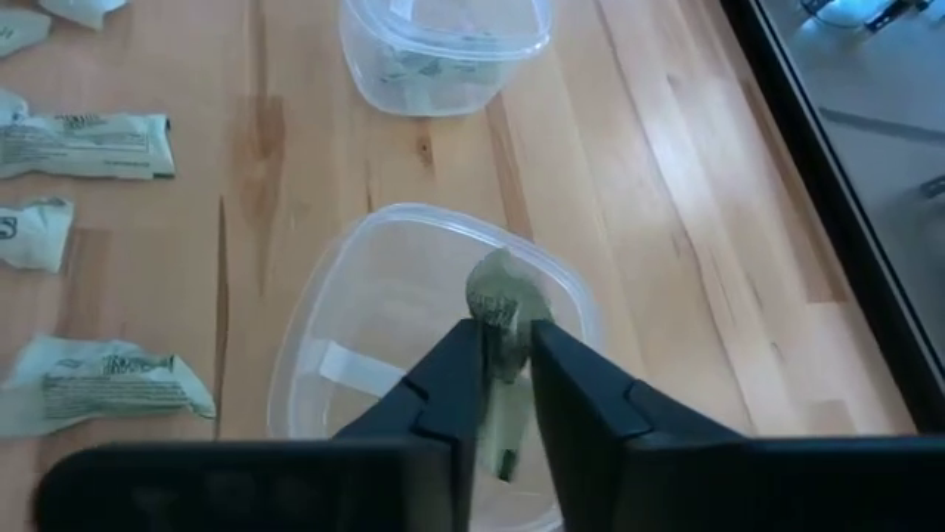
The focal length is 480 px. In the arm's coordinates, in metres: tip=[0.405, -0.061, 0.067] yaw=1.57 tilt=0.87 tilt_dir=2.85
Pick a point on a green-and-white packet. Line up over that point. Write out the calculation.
Green-and-white packet: at (77, 382)
Spot straight below the gripper: (515, 344)
Offset right in the picture ≈ -0.105 m
Offset up in the picture ≈ -0.003 m
Picture right, in the arm's axes = (cos(yaw), sin(yaw)) = (cos(1.57), sin(1.57)) = (0.001, 1.000)
Picture up, in the arm's axes = (-sin(yaw), cos(yaw)) = (-1.000, 0.001)
Move = offset right * picture right + offset up * picture up = -0.105 * (0.001, 1.000) + (-0.003) * (-1.000, 0.001) = (0.003, -0.105) m
Goal = tip + move = (0.405, -0.061) + (0.003, -0.105) = (0.408, -0.166) m
Length of the move = sqrt(0.003^2 + (-0.105)^2) = 0.105 m
Lined up before the move (within 0.02 m)? 0.105 >= 0.02, so no
